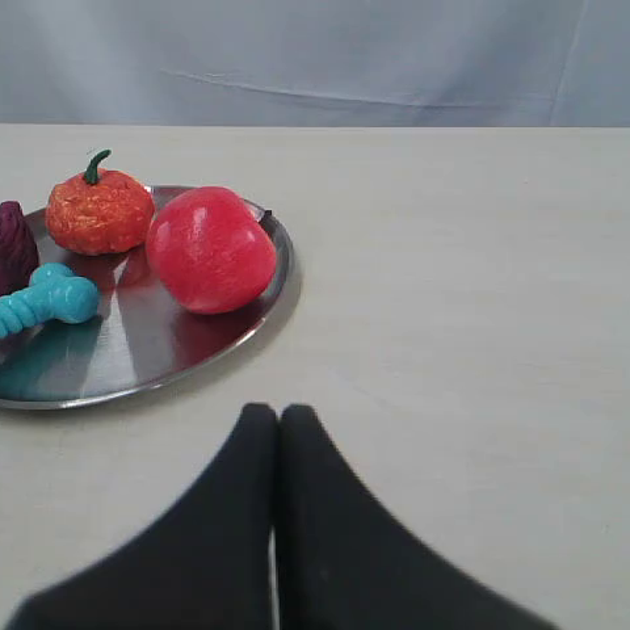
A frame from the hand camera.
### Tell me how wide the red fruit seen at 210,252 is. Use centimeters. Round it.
7

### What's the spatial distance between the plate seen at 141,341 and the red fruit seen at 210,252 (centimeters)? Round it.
8

